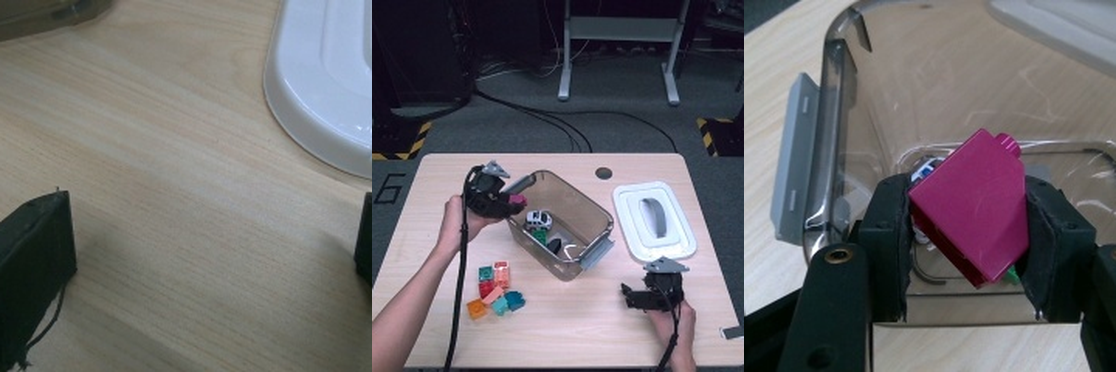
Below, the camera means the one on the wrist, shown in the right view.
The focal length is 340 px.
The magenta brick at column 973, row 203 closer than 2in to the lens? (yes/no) No
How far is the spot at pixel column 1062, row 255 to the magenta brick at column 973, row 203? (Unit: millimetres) 27mm
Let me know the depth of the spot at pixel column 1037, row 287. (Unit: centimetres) 8cm
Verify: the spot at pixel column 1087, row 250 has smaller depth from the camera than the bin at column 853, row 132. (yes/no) Yes
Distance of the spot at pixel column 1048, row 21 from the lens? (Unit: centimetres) 34cm
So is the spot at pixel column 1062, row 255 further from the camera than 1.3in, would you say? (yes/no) Yes
